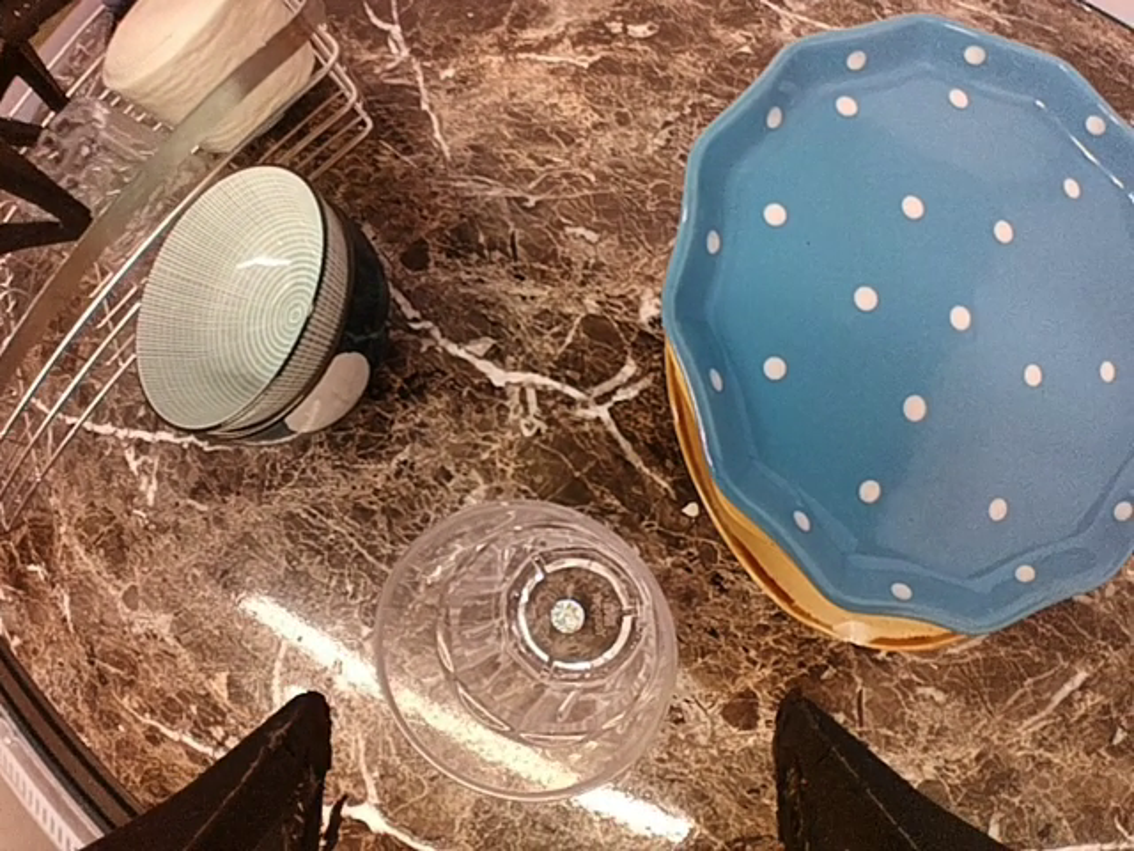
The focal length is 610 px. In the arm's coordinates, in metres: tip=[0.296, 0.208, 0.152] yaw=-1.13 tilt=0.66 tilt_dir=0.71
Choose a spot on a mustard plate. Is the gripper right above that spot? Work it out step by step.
Mustard plate: at (766, 571)
Where the gripper would land: (627, 623)
Error right in the image ~ 0.051 m
Error up in the image ~ 0.020 m
Image right, in the arm's axes = (cos(yaw), sin(yaw)) = (cos(-1.13), sin(-1.13)) = (0.427, -0.904)
Image up, in the arm's axes = (-sin(yaw), cos(yaw)) = (0.904, 0.427)
Move = error right * image right + error up * image up = 0.051 * (0.427, -0.904) + 0.020 * (0.904, 0.427) = (0.040, -0.038) m
New position = tip + move = (0.296, 0.208) + (0.040, -0.038) = (0.336, 0.170) m
Distance to move = sqrt(0.040**2 + (-0.038)**2) = 0.055 m
Lined up (within 0.02 m)? 0.055 >= 0.02, so no
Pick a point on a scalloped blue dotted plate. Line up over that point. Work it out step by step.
Scalloped blue dotted plate: at (922, 302)
Where the gripper would land: (627, 623)
Error right in the image ~ 0.102 m
Error up in the image ~ 0.101 m
Image right, in the arm's axes = (cos(yaw), sin(yaw)) = (cos(-1.13), sin(-1.13)) = (0.427, -0.904)
Image up, in the arm's axes = (-sin(yaw), cos(yaw)) = (0.904, 0.427)
Move = error right * image right + error up * image up = 0.102 * (0.427, -0.904) + 0.101 * (0.904, 0.427) = (0.135, -0.049) m
New position = tip + move = (0.296, 0.208) + (0.135, -0.049) = (0.431, 0.159) m
Distance to move = sqrt(0.135**2 + (-0.049)**2) = 0.144 m
Lined up before the move (within 0.02 m)? 0.144 >= 0.02, so no
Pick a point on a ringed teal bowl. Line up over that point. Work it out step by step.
Ringed teal bowl: at (240, 293)
Where the gripper would land: (627, 623)
Error right in the image ~ -0.166 m
Error up in the image ~ 0.140 m
Image right, in the arm's axes = (cos(yaw), sin(yaw)) = (cos(-1.13), sin(-1.13)) = (0.427, -0.904)
Image up, in the arm's axes = (-sin(yaw), cos(yaw)) = (0.904, 0.427)
Move = error right * image right + error up * image up = -0.166 * (0.427, -0.904) + 0.140 * (0.904, 0.427) = (0.056, 0.210) m
New position = tip + move = (0.296, 0.208) + (0.056, 0.210) = (0.352, 0.418) m
Distance to move = sqrt(0.056**2 + 0.210**2) = 0.217 m
Lined up before the move (within 0.02 m)? 0.217 >= 0.02, so no
